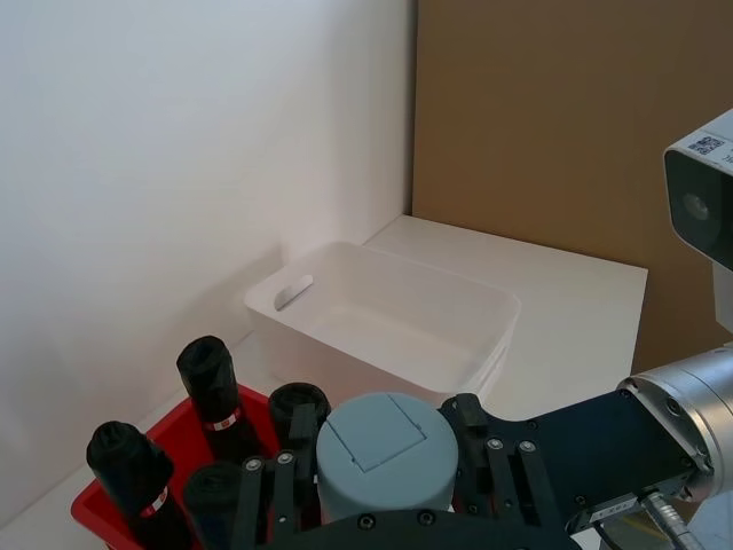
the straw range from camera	Not visible
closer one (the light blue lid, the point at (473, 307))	The light blue lid
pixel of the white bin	(384, 322)
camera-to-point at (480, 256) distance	33.1 inches
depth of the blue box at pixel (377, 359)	Not found
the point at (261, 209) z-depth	24.7 inches
